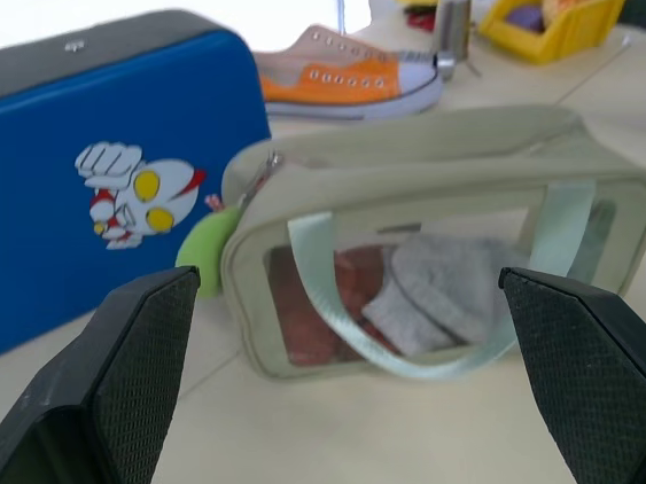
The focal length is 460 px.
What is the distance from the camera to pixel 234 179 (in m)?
0.276

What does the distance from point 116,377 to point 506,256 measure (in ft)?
0.989

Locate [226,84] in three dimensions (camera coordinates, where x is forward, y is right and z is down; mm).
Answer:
(341, -73, -119)

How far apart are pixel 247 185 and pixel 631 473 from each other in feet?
0.748

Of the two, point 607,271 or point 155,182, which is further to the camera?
point 155,182

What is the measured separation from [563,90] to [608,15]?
0.566 ft

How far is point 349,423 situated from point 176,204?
21.7 centimetres

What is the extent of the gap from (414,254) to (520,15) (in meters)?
0.547

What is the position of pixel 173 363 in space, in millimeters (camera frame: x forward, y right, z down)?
(85, -28, 23)

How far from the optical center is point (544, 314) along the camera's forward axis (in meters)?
0.086

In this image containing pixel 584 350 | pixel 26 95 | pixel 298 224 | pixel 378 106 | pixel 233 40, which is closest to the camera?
pixel 584 350

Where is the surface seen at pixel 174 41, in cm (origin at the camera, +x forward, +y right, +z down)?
(31.1, -10.2, -13.9)

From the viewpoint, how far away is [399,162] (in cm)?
25.9

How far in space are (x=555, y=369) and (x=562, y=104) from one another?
1.931ft

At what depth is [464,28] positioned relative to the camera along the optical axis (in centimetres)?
65.8

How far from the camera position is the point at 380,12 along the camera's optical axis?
90.5cm

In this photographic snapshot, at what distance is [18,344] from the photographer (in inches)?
13.99

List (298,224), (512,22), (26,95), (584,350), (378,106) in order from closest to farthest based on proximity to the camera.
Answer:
1. (584,350)
2. (298,224)
3. (26,95)
4. (378,106)
5. (512,22)

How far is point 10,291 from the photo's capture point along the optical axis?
325 millimetres

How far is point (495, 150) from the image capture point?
26.5 centimetres

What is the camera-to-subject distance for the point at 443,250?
12.67 inches

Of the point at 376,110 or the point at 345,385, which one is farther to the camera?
the point at 376,110

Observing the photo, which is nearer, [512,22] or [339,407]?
[339,407]
